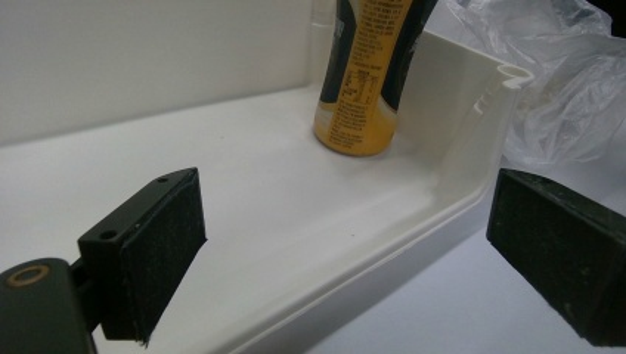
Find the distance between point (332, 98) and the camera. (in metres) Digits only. 0.220
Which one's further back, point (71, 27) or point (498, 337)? point (71, 27)
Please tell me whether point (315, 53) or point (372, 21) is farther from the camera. point (315, 53)
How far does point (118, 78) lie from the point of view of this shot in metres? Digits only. 0.218
